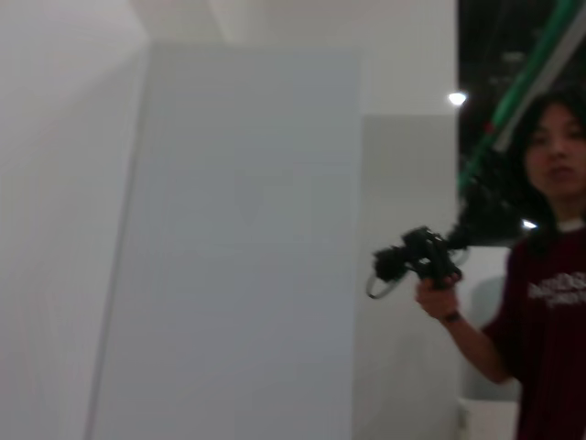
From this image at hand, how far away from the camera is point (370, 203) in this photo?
6.860ft

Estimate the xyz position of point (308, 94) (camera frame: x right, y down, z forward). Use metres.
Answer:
(0.038, -0.231, 1.010)

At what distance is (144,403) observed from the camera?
850 millimetres

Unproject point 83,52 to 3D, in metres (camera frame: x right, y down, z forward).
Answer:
(-0.288, -0.241, 0.799)

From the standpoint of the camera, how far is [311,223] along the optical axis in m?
0.932

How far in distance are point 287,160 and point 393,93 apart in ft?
4.645

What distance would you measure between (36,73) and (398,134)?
1675 mm

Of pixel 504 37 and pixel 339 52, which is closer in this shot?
pixel 339 52

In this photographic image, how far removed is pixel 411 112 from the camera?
7.271 feet

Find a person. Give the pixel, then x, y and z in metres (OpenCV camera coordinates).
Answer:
[549,292], at (0.548, 0.146, 1.175)

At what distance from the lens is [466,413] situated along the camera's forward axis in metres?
1.886

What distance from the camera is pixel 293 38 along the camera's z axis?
7.729ft

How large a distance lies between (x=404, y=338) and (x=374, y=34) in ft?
4.136

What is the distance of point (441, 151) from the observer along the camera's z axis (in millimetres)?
2146

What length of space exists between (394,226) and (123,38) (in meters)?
1.345

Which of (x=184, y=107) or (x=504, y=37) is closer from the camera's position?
(x=184, y=107)

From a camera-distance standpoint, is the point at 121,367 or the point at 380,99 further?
the point at 380,99

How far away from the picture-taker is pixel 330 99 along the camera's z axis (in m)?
1.006
